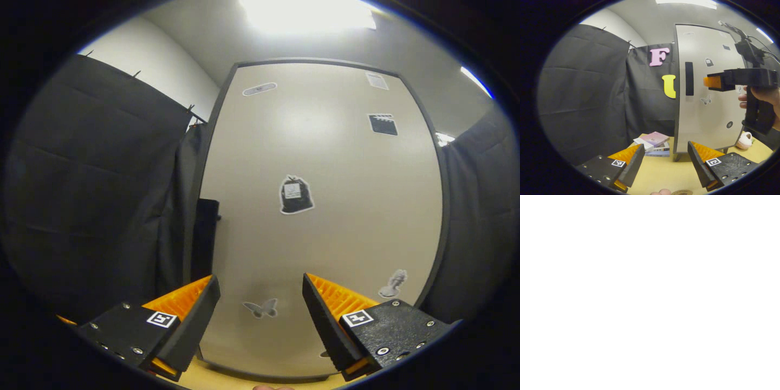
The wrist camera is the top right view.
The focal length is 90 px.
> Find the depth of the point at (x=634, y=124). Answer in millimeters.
1048 mm
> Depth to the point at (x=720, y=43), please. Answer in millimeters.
253 mm
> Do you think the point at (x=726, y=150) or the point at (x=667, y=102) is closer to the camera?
The point at (x=726, y=150)
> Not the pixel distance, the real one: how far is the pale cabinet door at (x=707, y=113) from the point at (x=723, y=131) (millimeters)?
162 mm
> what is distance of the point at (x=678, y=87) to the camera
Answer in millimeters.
342 mm
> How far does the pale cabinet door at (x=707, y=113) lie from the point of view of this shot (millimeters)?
302 mm
